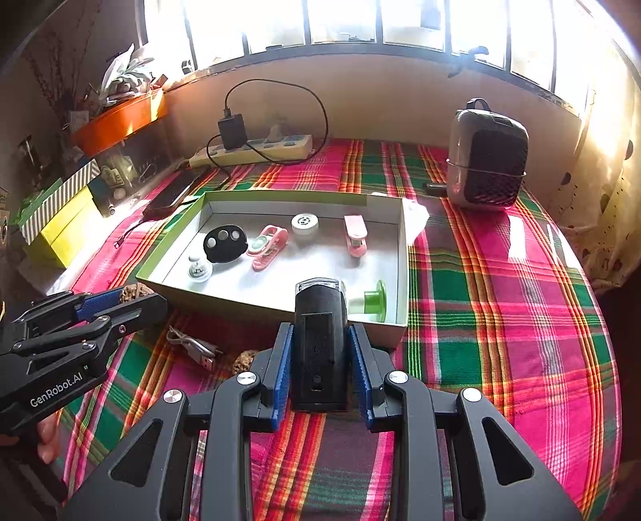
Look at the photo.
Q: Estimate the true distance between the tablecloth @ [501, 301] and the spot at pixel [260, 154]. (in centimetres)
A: 42.8 cm
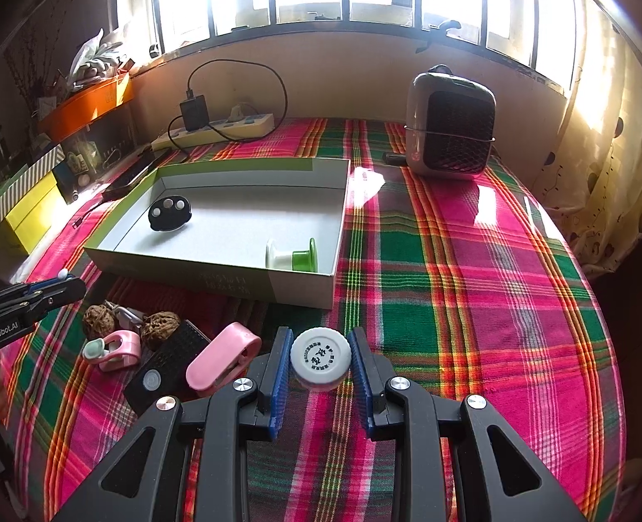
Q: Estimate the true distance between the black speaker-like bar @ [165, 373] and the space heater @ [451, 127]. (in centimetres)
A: 33.5 cm
